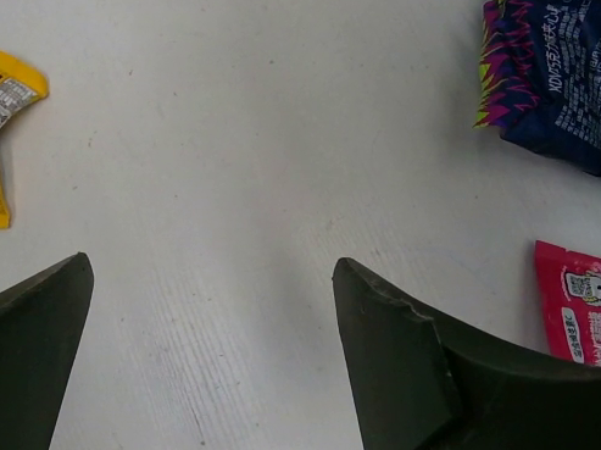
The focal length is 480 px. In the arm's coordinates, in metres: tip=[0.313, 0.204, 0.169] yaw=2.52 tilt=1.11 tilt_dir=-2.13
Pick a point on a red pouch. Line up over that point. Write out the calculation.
Red pouch: at (579, 284)
Where the gripper would land: (255, 294)
Error right in the picture: about 0.183 m
Error up in the picture: about 0.004 m
Picture right, in the arm's axes = (cos(yaw), sin(yaw)) = (cos(2.52), sin(2.52)) = (-0.813, 0.582)
Picture up, in the arm's axes = (-sin(yaw), cos(yaw)) = (-0.582, -0.813)
Move = error right * picture right + error up * picture up = 0.183 * (-0.813, 0.582) + 0.004 * (-0.582, -0.813) = (-0.151, 0.103) m
New position = tip + move = (0.313, 0.204) + (-0.151, 0.103) = (0.162, 0.307) m
Length of the move = sqrt((-0.151)^2 + 0.103^2) = 0.183 m
Already lined up (within 0.02 m)? 0.183 >= 0.02, so no
